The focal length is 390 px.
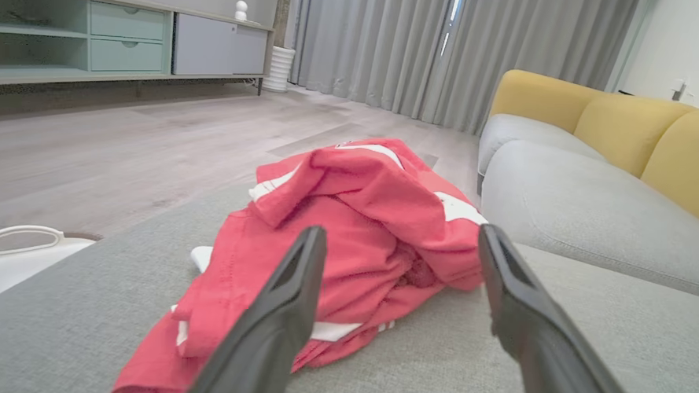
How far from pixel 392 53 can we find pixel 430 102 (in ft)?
1.90

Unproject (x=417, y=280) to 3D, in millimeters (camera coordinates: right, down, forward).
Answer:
(52, 64, 287)

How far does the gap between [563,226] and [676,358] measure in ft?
1.32

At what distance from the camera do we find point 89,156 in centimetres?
139.3

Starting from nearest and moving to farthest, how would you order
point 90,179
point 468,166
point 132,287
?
point 132,287, point 90,179, point 468,166

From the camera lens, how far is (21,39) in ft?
5.66

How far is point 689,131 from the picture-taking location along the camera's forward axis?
1.21 m

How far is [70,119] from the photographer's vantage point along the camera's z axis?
1686 millimetres

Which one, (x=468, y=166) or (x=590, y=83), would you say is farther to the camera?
(x=590, y=83)

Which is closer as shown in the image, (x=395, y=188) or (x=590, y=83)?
(x=395, y=188)

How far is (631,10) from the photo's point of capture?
114.13 inches

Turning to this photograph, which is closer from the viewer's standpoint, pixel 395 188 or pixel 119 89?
pixel 395 188

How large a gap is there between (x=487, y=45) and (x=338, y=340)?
3.62 meters

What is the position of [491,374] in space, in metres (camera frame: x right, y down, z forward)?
(0.095, 0.120, 0.245)

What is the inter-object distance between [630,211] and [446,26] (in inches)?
121.25

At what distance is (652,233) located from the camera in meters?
0.66

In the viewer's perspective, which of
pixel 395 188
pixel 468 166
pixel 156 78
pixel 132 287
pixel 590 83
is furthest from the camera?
pixel 590 83

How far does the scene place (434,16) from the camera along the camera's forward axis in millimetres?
3408

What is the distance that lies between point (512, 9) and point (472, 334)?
3621 mm

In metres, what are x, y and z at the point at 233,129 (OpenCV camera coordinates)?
(-0.572, -0.334, 2.016)

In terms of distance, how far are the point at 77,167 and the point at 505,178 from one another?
4.323ft

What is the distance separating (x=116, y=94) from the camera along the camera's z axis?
2.18 metres

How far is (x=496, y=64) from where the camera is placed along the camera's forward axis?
10.942ft
